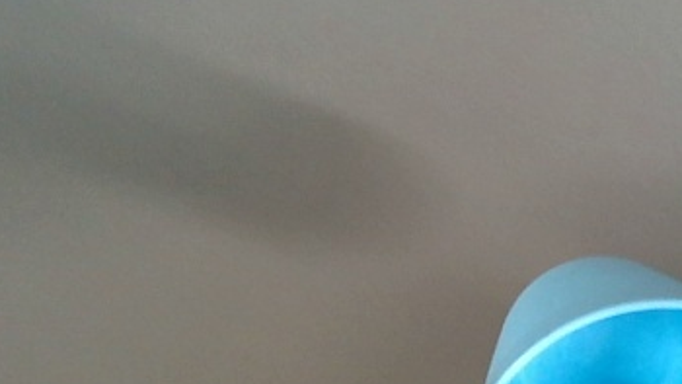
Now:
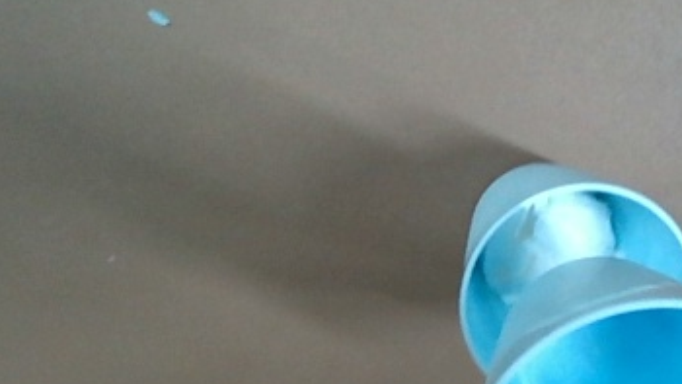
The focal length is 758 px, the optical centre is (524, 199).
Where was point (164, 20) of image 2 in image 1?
hidden
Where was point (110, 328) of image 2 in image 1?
out of view
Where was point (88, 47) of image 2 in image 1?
hidden
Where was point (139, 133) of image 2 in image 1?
out of view
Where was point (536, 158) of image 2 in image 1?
out of view
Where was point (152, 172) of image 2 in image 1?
out of view
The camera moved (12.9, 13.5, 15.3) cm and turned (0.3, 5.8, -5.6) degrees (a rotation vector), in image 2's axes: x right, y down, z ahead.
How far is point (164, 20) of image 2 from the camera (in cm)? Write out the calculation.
In image 1: hidden, so can't triangulate
Estimated depth ~ 27.5 cm
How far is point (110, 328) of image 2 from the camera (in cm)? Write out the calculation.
In image 1: out of view, so can't triangulate
Estimated depth ~ 30.0 cm
